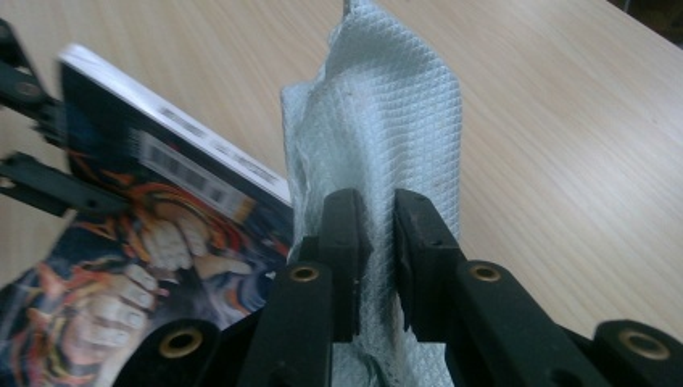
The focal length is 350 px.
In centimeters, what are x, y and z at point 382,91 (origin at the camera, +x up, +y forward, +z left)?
(3.0, 10.2, -1.2)

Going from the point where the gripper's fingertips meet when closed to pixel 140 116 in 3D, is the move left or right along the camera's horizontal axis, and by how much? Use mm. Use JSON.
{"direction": "left", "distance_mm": 69}

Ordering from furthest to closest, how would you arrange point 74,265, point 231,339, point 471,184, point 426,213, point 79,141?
1. point 471,184
2. point 74,265
3. point 79,141
4. point 426,213
5. point 231,339

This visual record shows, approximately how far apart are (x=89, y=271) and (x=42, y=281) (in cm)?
1.9

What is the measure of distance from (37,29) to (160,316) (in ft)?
0.877

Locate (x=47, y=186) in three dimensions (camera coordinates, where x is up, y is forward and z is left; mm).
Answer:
(3, 123, 104)

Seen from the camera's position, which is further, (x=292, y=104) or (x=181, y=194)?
(x=181, y=194)

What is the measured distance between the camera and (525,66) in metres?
0.301

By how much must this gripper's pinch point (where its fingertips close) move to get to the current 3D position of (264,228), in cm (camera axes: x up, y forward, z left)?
(-0.6, 1.0, 3.5)

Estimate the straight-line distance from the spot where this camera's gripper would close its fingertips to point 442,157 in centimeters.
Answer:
2.9

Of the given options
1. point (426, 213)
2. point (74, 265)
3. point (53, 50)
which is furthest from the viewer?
point (53, 50)

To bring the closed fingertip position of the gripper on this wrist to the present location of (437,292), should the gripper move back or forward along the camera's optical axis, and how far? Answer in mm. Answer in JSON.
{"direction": "back", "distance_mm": 38}

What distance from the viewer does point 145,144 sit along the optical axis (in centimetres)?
11.2

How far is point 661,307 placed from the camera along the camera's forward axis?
19.9 centimetres

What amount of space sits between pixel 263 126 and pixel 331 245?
187 mm

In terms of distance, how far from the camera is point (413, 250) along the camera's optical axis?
0.248 feet

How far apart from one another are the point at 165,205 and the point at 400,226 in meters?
0.099

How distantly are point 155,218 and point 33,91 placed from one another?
61 mm

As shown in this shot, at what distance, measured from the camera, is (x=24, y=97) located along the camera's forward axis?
12.3 centimetres

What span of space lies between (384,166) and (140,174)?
0.291ft

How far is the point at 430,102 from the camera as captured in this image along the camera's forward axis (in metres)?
0.107

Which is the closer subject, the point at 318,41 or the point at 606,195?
the point at 606,195

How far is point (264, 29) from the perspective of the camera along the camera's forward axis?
29.6 cm

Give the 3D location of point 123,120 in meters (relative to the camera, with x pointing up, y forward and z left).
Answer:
(0.022, 0.107, 0.067)

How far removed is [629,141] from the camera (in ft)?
0.873

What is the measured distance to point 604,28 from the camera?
342 millimetres

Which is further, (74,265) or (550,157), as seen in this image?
(550,157)
